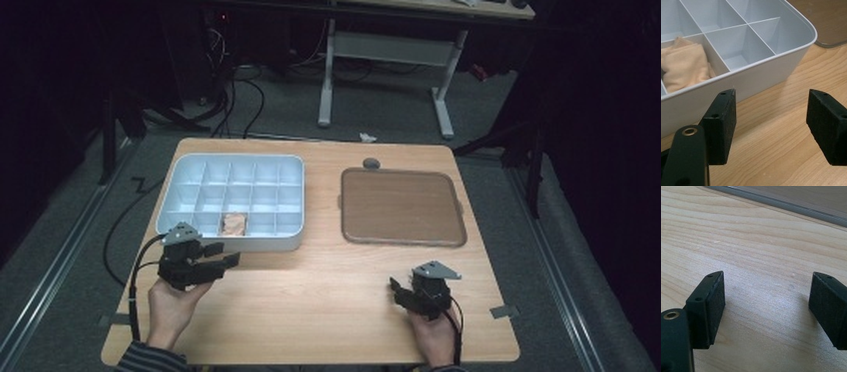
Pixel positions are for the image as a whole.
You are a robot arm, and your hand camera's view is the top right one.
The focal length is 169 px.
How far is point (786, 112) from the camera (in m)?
0.226
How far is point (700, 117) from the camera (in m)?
0.182
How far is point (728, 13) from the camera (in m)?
0.246
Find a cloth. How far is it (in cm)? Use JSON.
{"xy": [683, 63], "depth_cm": 17.1}
